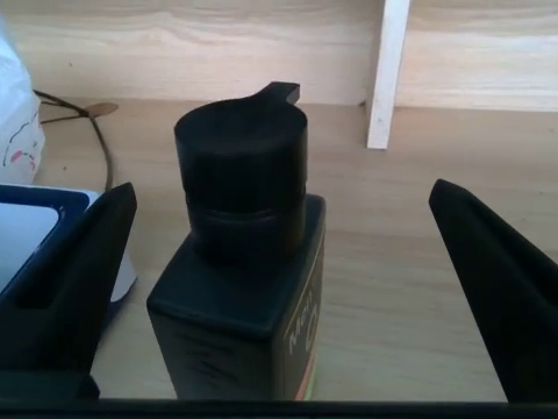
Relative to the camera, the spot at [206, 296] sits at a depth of 3.5 inches.
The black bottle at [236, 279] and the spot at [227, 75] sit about 15.0 inches from each other.
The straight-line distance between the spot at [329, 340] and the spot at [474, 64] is 11.9 inches.
